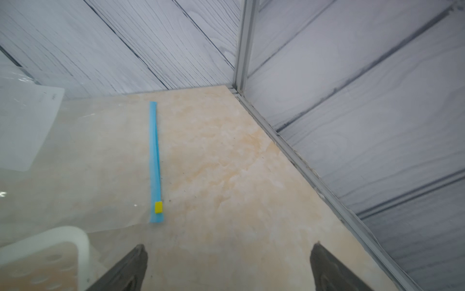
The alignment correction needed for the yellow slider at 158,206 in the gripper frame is 8.7 cm to the left and 5.1 cm down.
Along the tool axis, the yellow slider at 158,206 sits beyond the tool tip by 8.5 cm.
